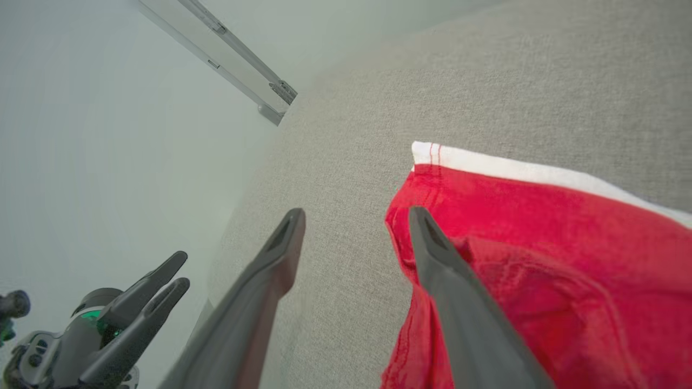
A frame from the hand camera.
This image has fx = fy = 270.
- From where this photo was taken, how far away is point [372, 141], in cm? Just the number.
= 29.5
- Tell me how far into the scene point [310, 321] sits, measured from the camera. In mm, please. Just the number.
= 255
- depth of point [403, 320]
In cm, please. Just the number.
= 19.3
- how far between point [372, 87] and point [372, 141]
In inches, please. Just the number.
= 3.8
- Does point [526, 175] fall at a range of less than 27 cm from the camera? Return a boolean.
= True
